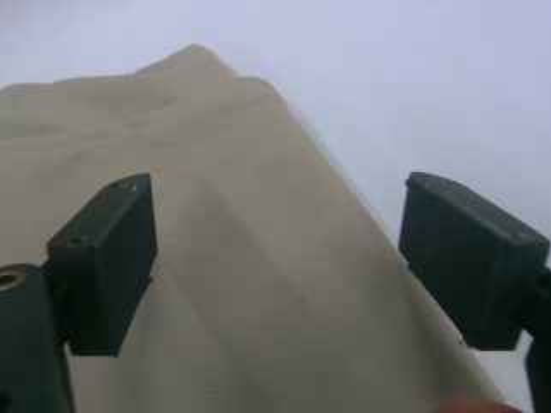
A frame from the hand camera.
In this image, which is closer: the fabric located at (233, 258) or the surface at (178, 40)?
The fabric located at (233, 258) sits closer.

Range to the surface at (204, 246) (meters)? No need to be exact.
Somewhere near 0.11 m.

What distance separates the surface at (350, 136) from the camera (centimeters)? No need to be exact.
Estimated at 15 cm.

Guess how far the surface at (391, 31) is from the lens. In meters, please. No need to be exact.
0.18 m.

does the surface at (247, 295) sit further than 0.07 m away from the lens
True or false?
True.

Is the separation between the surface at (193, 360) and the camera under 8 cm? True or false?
False.

